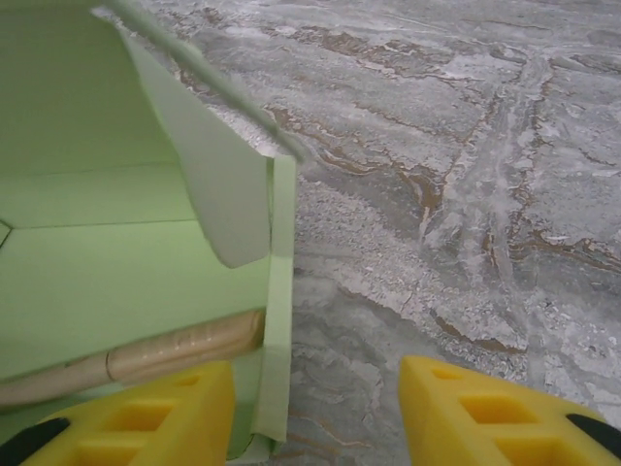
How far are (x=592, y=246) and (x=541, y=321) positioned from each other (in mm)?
52

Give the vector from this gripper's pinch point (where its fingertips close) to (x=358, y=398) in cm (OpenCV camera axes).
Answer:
(1.7, 2.8, 5.3)

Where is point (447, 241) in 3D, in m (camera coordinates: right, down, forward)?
(0.066, 0.004, 0.185)

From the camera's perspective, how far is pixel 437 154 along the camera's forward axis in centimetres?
21.8

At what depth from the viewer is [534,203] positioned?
0.643 feet

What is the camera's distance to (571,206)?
0.19 meters

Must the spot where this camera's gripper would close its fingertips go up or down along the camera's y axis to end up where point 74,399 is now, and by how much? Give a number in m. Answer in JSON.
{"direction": "down", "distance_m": 0.029}

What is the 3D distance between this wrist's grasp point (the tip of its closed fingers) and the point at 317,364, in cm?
6.3

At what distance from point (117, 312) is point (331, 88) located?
18.7 centimetres

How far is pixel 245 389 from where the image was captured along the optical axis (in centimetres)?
14.5

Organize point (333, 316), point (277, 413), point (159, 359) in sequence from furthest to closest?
point (333, 316)
point (159, 359)
point (277, 413)

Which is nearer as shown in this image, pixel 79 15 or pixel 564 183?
pixel 79 15

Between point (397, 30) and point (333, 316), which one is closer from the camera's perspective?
point (333, 316)

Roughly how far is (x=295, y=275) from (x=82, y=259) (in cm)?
10.1

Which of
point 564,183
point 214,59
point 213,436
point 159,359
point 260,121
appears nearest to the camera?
point 213,436

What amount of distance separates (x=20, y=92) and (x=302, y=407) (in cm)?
13.8

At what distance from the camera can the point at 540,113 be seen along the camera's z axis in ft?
0.77

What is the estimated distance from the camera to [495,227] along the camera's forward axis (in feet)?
0.62

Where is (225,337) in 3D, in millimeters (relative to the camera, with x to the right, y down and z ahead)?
(-32, 38, 139)

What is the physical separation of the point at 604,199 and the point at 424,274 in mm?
110

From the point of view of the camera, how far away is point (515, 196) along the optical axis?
7.82 inches

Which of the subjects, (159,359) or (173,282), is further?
(173,282)

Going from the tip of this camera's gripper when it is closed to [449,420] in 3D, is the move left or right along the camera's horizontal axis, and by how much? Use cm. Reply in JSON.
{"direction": "right", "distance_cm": 2.2}

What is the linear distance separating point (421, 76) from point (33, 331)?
0.869 feet

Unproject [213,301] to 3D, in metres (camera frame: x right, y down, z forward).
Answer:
(-0.043, 0.030, 0.165)

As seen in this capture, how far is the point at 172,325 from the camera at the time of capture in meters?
0.16

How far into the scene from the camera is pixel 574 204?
0.20 metres
